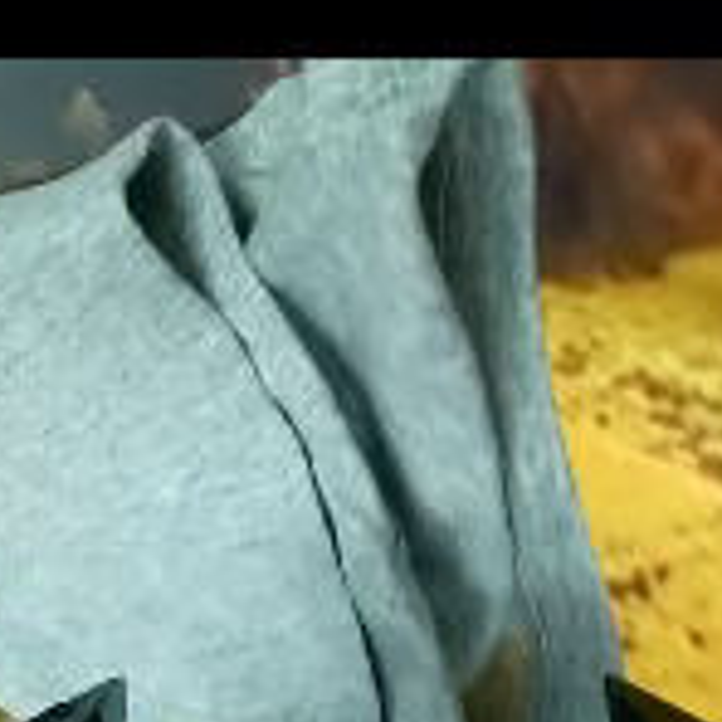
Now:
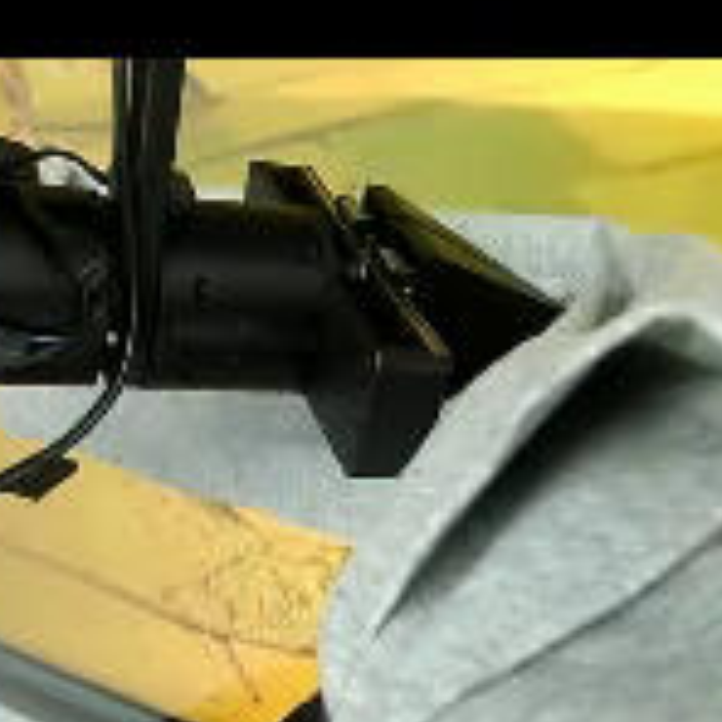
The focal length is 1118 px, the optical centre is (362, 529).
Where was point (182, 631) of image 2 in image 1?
out of view
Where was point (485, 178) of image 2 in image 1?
out of view
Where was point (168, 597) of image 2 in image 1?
out of view
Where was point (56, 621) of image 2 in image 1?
out of view
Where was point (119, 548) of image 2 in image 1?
out of view
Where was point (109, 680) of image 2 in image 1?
out of view
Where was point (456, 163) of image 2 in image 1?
out of view
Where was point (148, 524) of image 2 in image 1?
out of view
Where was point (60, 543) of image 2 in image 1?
out of view
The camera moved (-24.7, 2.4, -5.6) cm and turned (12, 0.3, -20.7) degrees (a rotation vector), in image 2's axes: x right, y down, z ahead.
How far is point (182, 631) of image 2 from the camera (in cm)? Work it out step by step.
In image 1: out of view, so can't triangulate
Estimated depth ≈ 61.1 cm
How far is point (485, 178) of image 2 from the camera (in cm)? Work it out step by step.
In image 1: out of view, so can't triangulate
Estimated depth ≈ 45.8 cm
